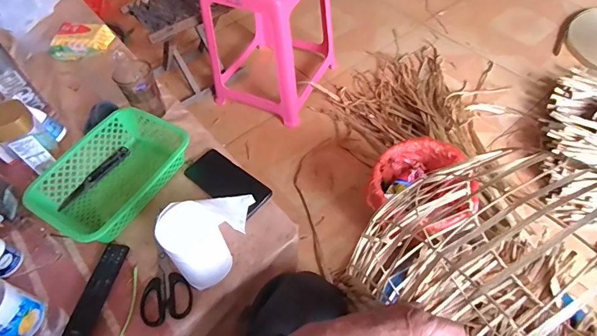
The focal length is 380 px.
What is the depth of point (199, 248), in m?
0.53
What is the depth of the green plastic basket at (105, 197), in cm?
68.0
